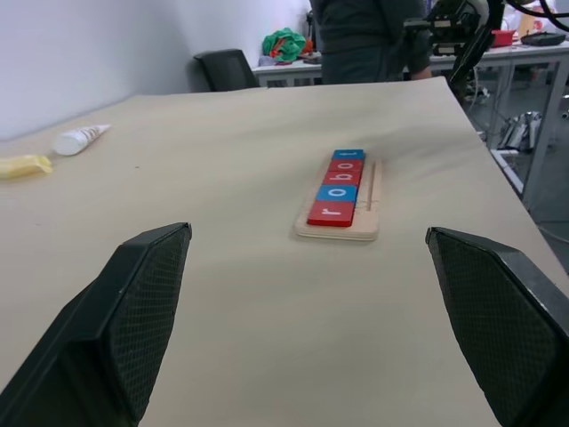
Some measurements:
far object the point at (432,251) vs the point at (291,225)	the point at (291,225)
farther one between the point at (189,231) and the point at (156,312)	the point at (189,231)
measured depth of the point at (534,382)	61 millimetres
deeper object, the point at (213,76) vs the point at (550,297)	the point at (213,76)
